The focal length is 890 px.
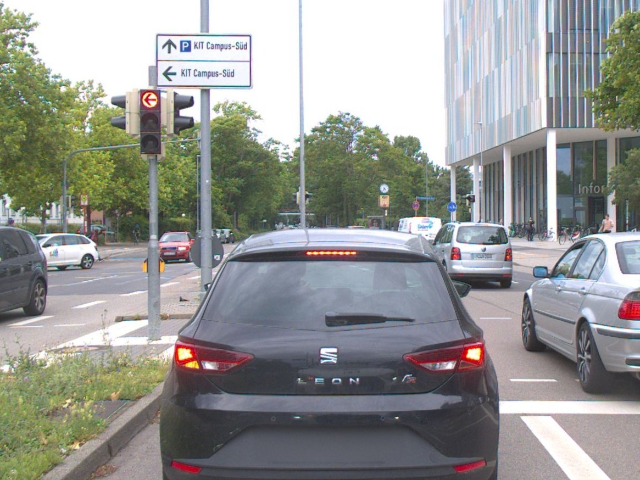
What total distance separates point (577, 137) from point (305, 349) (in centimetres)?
7283

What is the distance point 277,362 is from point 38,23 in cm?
4672

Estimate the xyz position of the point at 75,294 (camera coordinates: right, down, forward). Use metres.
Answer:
(-6.11, 1.28, 22.71)

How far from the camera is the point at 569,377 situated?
8.82m

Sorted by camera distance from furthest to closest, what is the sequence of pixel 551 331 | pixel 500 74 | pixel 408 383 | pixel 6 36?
pixel 500 74, pixel 6 36, pixel 551 331, pixel 408 383

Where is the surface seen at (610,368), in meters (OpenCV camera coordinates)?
(2.50, 1.06, 7.52)

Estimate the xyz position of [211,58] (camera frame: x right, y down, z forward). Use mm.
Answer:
(-1948, -3111, 16062)

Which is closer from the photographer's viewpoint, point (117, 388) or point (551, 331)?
point (117, 388)

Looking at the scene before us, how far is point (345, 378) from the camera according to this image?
4.06m

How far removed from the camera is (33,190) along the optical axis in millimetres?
61912

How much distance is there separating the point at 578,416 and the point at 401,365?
3.33 m

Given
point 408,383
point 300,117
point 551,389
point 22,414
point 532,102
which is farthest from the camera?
point 532,102

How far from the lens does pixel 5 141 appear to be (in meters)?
42.5

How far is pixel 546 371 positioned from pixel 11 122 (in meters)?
38.8

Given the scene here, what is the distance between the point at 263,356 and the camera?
403 centimetres

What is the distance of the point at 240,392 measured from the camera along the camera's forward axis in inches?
161

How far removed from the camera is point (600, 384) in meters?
7.97

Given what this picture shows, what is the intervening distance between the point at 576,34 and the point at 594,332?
61321mm

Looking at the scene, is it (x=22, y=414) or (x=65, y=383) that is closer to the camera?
(x=22, y=414)

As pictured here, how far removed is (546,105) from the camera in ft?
214

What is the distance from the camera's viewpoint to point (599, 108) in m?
25.2

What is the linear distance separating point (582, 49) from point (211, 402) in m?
65.9

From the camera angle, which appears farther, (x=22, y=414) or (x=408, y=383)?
(x=22, y=414)
